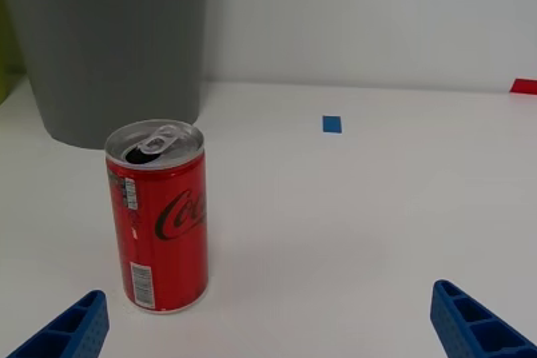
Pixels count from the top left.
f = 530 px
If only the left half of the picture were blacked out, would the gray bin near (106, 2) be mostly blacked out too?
Yes

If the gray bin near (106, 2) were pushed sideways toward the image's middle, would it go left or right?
Right

